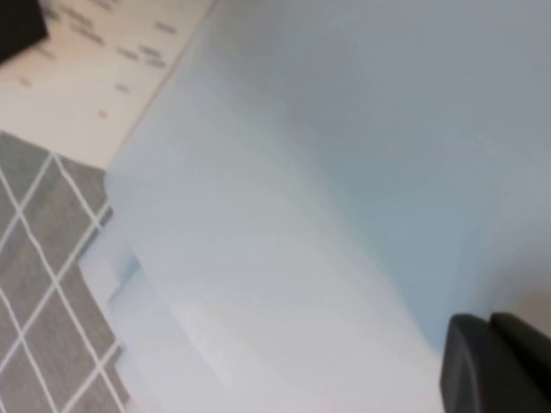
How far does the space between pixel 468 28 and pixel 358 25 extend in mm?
29

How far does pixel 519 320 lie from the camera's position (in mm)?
114

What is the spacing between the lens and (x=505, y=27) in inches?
4.90

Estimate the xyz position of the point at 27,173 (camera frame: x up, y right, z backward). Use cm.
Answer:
(1.7, -12.5, -27.4)

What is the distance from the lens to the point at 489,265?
12.2cm

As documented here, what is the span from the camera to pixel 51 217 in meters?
0.259

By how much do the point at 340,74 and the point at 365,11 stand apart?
0.017 meters

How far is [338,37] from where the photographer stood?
149mm

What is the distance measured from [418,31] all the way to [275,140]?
49 millimetres

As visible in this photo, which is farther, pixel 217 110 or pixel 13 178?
pixel 13 178

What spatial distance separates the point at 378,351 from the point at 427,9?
8.6 centimetres

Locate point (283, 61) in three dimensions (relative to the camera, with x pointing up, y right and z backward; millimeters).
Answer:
(42, 2, -158)

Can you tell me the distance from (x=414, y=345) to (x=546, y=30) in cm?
7.7

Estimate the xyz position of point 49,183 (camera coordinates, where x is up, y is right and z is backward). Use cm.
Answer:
(1.1, -10.9, -26.2)

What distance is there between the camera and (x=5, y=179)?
11.30 inches

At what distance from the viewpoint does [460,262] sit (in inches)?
4.96

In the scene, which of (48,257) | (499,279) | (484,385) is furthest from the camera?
(48,257)

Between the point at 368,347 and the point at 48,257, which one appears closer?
the point at 368,347

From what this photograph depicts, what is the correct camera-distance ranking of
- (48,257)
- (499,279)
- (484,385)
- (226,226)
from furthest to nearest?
(48,257)
(226,226)
(499,279)
(484,385)

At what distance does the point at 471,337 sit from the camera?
0.104m

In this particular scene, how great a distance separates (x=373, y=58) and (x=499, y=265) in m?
0.061

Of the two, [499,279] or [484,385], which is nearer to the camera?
[484,385]

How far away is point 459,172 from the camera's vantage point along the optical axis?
0.128 meters
